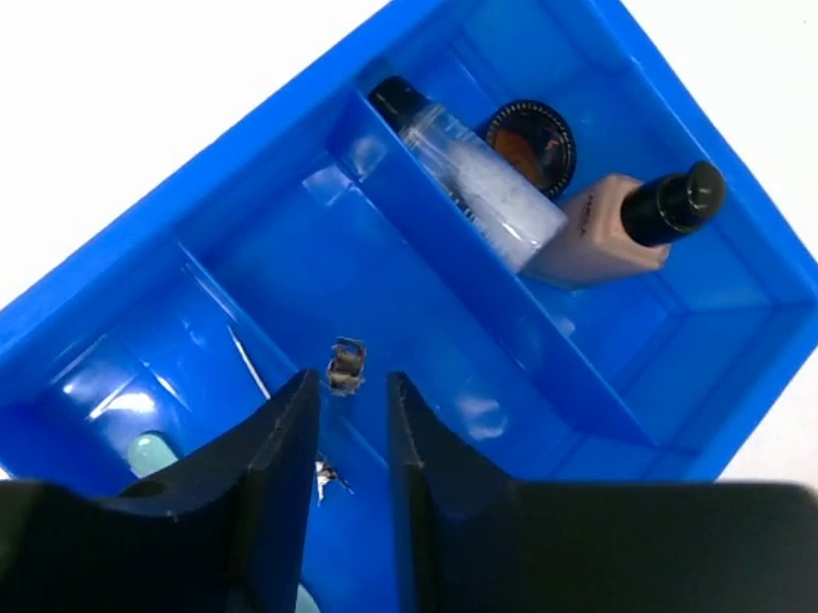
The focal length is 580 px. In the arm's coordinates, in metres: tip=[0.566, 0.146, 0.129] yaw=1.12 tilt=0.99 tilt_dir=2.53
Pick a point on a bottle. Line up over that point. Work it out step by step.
Bottle: pixel (611, 227)
Spot straight below the gripper: (350, 384)
Error right in the picture: about 0.106 m
Error up in the picture: about 0.058 m
Picture right, in the arm's axes = (cos(yaw), sin(yaw)) = (cos(1.12), sin(1.12)) = (0.436, 0.900)
Picture up, in the arm's axes = (-sin(yaw), cos(yaw)) = (-0.900, 0.436)
Move = error right * picture right + error up * picture up = 0.106 * (0.436, 0.900) + 0.058 * (-0.900, 0.436) = (-0.006, 0.121) m
New position = tip + move = (0.566, 0.146) + (-0.006, 0.121) = (0.560, 0.267) m
Distance to move = sqrt((-0.006)^2 + 0.121^2) = 0.121 m
Lined up to begin with (within 0.02 m)? 0.121 >= 0.02, so no
